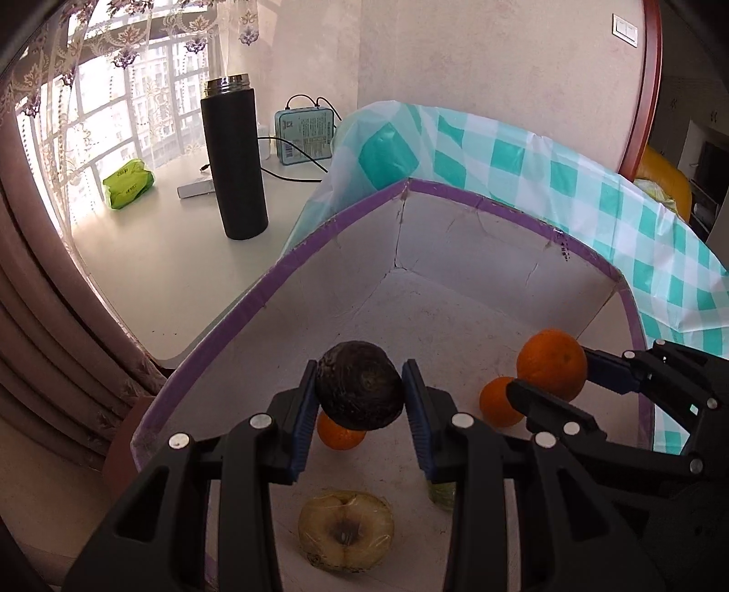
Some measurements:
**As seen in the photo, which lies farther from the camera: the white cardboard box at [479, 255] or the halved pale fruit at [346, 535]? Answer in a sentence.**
Comparing the white cardboard box at [479, 255] with the halved pale fruit at [346, 535], the object at greater depth is the white cardboard box.

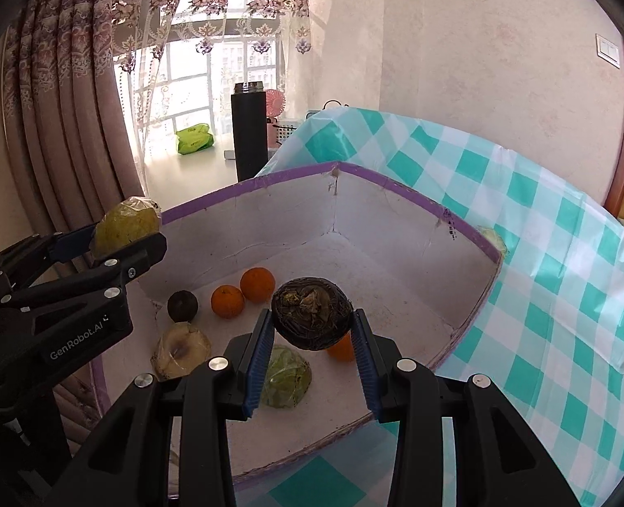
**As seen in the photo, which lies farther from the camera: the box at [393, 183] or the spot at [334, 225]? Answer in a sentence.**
Comparing the box at [393, 183] with the spot at [334, 225], the object at greater depth is the spot at [334, 225].

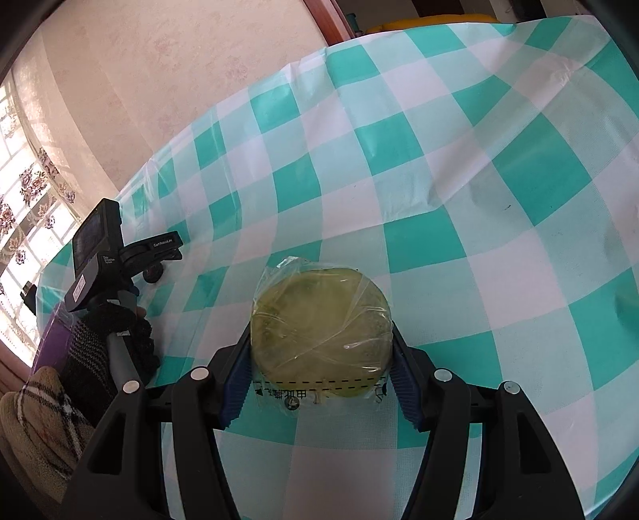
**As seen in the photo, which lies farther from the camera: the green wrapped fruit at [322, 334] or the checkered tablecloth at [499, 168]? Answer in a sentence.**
Comparing the green wrapped fruit at [322, 334] with the checkered tablecloth at [499, 168], the object at greater depth is the checkered tablecloth.

